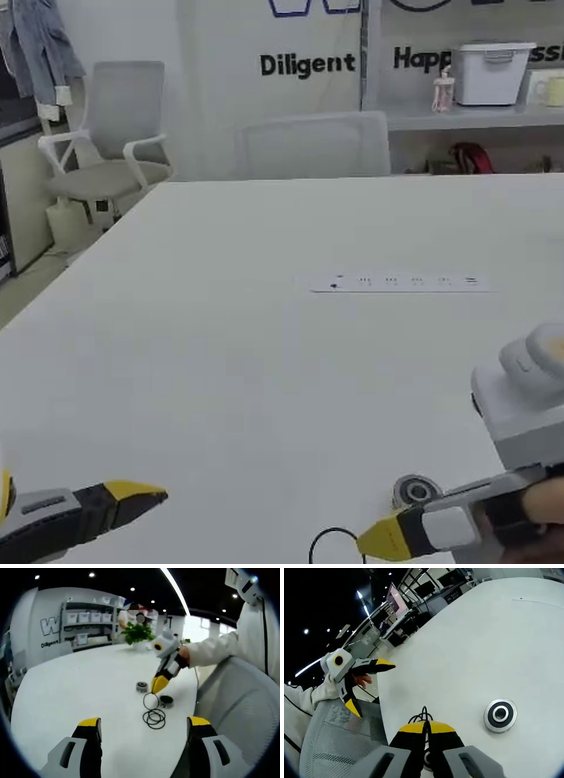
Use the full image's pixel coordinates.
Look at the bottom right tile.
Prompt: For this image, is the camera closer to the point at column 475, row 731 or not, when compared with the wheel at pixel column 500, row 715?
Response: no

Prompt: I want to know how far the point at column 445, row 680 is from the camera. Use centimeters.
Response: about 20.5 cm

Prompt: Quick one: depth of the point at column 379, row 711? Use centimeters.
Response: about 29.8 cm

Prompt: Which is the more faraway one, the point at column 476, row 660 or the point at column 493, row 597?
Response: the point at column 493, row 597

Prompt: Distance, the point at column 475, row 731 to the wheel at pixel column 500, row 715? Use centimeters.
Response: about 4.1 cm

